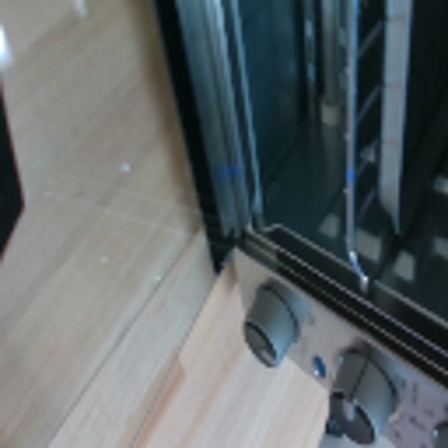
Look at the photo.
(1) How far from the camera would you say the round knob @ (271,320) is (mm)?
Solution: 279 mm
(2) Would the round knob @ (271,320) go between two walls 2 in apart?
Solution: yes
